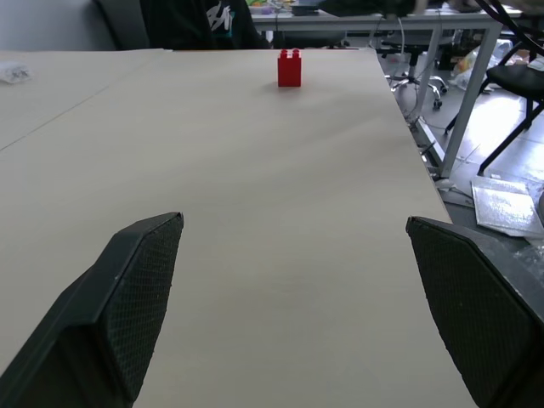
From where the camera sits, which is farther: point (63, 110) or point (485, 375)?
point (63, 110)

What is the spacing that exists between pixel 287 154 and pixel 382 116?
13.9cm

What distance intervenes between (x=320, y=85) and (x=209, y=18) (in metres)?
0.660

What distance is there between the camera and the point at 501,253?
71 mm

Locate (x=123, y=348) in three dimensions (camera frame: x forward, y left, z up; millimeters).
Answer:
(63, 28, -27)

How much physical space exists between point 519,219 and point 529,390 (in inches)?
58.82

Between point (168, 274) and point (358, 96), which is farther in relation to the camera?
point (358, 96)

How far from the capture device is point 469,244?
7.4 cm

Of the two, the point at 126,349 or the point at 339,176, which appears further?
the point at 339,176

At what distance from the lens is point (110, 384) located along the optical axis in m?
0.063

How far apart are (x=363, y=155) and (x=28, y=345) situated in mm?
294

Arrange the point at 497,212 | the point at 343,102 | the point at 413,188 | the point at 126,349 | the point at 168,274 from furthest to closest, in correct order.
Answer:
the point at 497,212 → the point at 343,102 → the point at 413,188 → the point at 168,274 → the point at 126,349

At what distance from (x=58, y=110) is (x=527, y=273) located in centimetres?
54.6

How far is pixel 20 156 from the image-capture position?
34.8 cm

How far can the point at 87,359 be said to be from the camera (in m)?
0.057

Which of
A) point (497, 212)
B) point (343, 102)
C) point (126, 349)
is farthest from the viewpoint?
point (497, 212)

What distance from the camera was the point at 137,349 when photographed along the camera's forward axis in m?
0.068

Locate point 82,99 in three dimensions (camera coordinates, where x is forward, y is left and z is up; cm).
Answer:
(49.4, 28.2, 15.7)

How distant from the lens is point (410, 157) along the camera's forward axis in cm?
30.5

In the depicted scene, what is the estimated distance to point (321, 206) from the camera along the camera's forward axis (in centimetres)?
24.9

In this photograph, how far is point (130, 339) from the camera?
6.5 cm

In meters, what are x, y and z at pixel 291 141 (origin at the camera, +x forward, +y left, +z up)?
(0.341, -0.019, 0.065)
